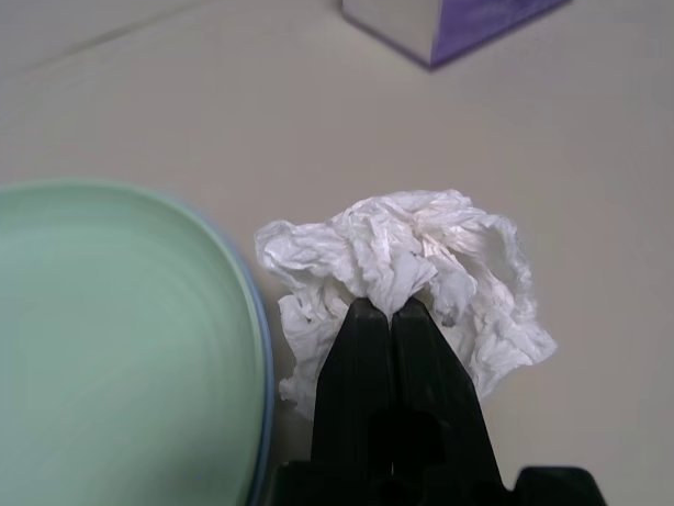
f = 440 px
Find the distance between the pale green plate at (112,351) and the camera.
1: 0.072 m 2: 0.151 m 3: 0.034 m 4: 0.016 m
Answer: 2: 0.151 m
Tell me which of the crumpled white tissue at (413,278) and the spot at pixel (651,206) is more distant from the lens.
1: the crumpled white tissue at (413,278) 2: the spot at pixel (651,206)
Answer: 2: the spot at pixel (651,206)
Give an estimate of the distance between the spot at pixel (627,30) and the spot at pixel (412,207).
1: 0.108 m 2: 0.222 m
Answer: 2: 0.222 m
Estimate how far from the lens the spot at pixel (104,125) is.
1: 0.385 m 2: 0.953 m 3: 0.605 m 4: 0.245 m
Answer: 4: 0.245 m
